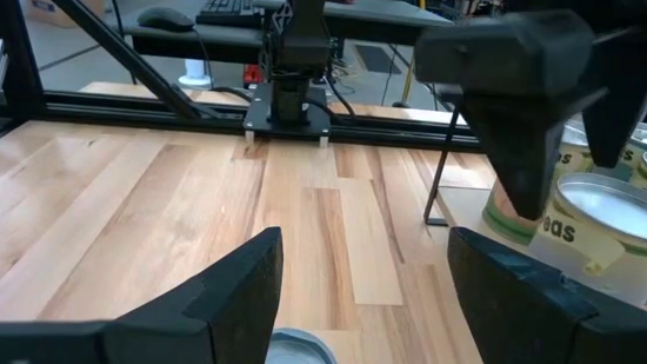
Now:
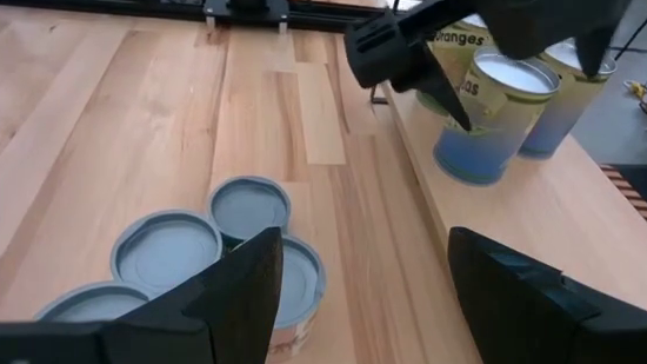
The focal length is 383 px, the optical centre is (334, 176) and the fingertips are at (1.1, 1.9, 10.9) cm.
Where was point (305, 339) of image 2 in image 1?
out of view
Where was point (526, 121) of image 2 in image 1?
out of view
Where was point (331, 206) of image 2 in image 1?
out of view
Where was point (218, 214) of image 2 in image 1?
out of view
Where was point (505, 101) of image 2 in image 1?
[621, 252]
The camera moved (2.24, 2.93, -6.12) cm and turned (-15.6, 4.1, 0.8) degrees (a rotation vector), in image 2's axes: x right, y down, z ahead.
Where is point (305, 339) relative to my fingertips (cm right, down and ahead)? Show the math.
In image 1: out of view, so can't triangulate
Estimated depth ≈ 26.3 cm
Right of the camera = (x - centre x) · depth / focal length = (305 - 334) · 26.3 / 383 = -2.0 cm
Down from the camera = (y - centre y) · depth / focal length = (339 - 176) · 26.3 / 383 = 11.2 cm
From the fingertips = (right, down, depth) - fingertips = (-2.0, 11.2, 26.3) - (1.1, 1.9, 10.9) = (-3.1, 9.3, 15.4) cm
Would closing now pinch that exact spot? no
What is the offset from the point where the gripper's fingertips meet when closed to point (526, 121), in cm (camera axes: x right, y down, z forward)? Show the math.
In image 1: out of view, so can't triangulate
Estimated depth ≈ 30.1 cm
Right of the camera = (x - centre x) · depth / focal length = (526 - 334) · 30.1 / 383 = 15.1 cm
Down from the camera = (y - centre y) · depth / focal length = (121 - 176) · 30.1 / 383 = -4.3 cm
From the fingertips = (right, down, depth) - fingertips = (15.1, -4.3, 30.1) - (1.1, 1.9, 10.9) = (14.0, -6.2, 19.2) cm
Would closing now pinch that exact spot? no
